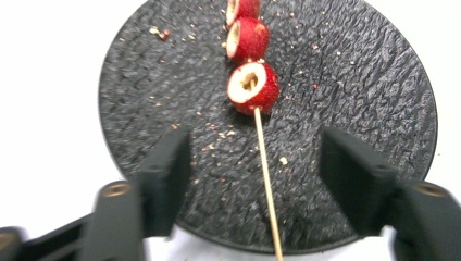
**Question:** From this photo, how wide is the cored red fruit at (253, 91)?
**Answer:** 3.1 centimeters.

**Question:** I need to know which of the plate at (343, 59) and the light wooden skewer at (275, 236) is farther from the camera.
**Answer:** The plate.

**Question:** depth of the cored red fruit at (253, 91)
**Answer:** 13.6 centimeters.

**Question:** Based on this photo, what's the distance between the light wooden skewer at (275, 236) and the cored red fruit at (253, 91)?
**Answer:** 7.7 centimeters.

